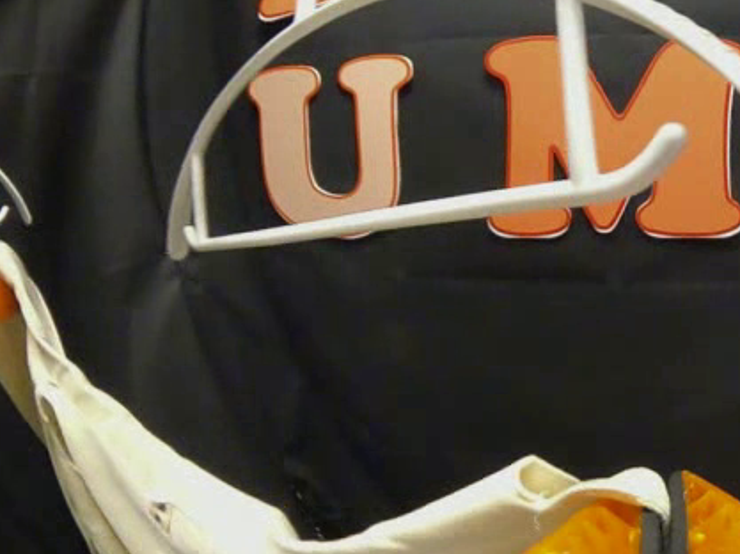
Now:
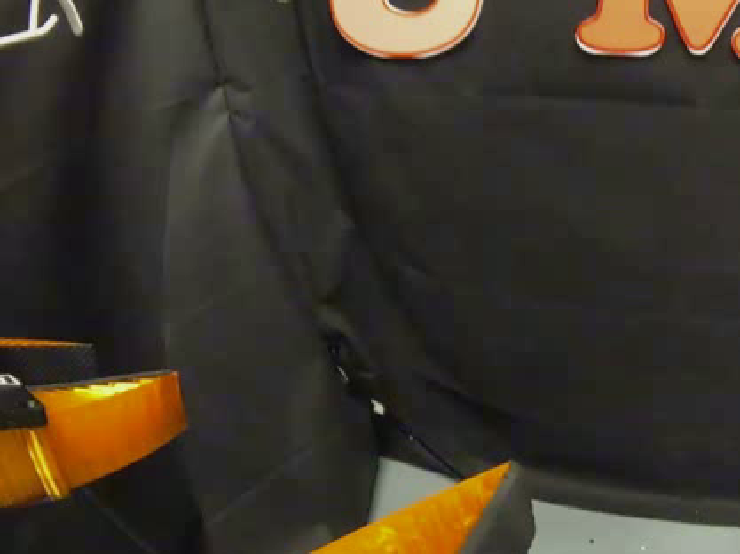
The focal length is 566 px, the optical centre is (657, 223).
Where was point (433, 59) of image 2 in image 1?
[361, 241]
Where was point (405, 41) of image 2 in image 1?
[334, 224]
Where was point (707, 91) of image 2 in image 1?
[620, 264]
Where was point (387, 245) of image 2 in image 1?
[338, 408]
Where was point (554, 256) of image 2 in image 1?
[490, 421]
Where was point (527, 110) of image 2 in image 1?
[450, 288]
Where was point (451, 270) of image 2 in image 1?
[398, 432]
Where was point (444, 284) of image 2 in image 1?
[393, 445]
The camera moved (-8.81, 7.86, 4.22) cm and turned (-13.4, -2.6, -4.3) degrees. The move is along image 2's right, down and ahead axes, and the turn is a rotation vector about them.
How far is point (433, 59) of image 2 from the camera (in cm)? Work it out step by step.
Match in image 1: (361, 241)
Lens distortion: too large to triangulate
Depth ≈ 74.6 cm
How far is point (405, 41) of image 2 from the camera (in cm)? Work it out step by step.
Match in image 1: (334, 224)
Lens distortion: too large to triangulate
Depth ≈ 73.4 cm
